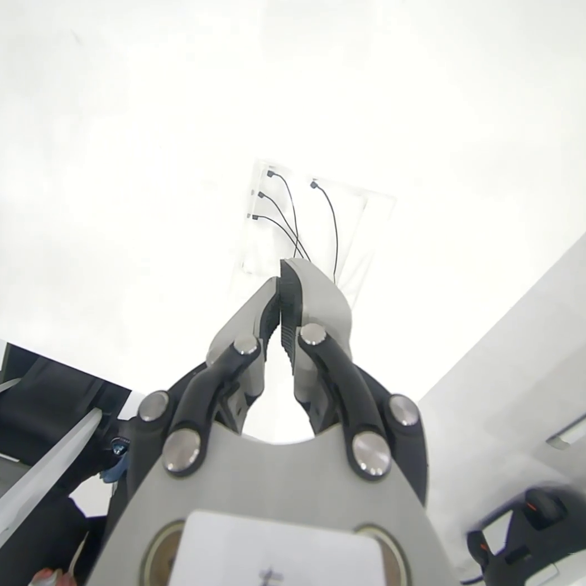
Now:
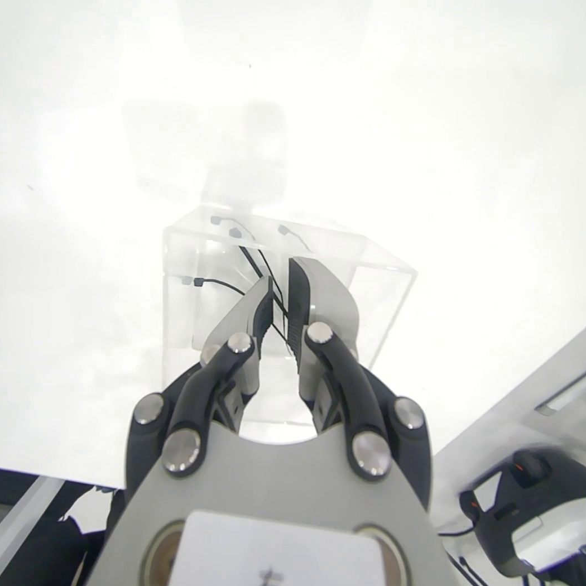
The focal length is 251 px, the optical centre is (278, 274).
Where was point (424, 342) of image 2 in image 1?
[409, 283]
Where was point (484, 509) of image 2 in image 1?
[493, 552]
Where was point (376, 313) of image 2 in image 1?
[373, 254]
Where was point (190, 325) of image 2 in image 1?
[240, 253]
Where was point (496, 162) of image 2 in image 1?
[451, 147]
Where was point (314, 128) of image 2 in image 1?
[335, 121]
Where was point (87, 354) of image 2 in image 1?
[168, 270]
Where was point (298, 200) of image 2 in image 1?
[322, 166]
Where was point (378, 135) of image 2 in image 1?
[374, 127]
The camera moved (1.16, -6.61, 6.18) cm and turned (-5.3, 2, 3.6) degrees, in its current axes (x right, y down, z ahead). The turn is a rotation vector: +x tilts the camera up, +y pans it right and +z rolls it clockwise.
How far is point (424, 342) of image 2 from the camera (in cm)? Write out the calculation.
Same point in image 1: (409, 283)
Lens distortion: small
Corrected for the turn = (409, 283) rotated by (5.3, -2, -3.6) degrees = (398, 252)
Shift in y = 252 - 342 = -90 px
Pixels from centre = 252 - 274 = -22 px
Depth = (focal length * move down - pixels from centre * move ahead) / shift = (251 * (-6.61) - (-22) * 6.18) / (-90) = (-1659.11 - (-135.96)) / (-90) = -1523.15 / (-90) = 16.9 cm
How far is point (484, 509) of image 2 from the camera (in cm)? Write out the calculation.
Same point in image 1: (493, 552)
Lens distortion: too large to triangulate
Depth by eye ~ 146.4 cm
